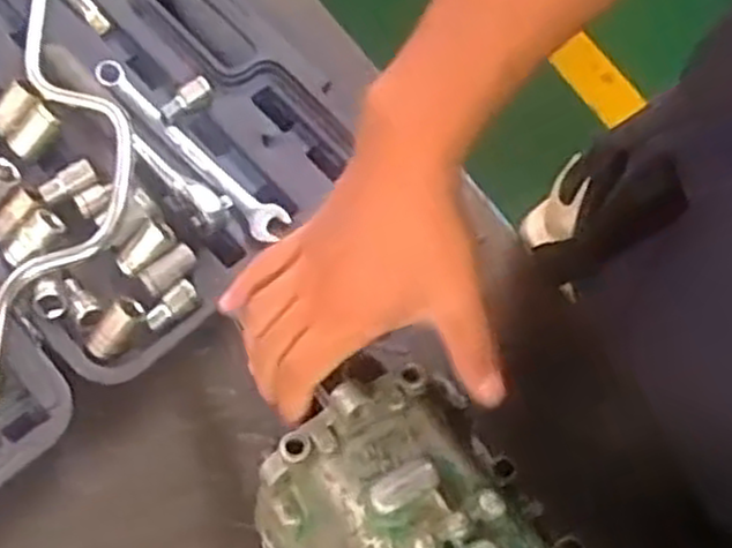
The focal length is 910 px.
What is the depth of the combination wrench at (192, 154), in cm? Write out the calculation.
Opposite edges: (101, 61), (278, 240)
Real size parallel to the image plane ≈ 18.5 cm
Apparent size = √((278 - 101)² + (240 - 61)²) = 252 px
Distance = focal length · real size / apparent size = 910 · 18.5 / 252 = 66.8 cm
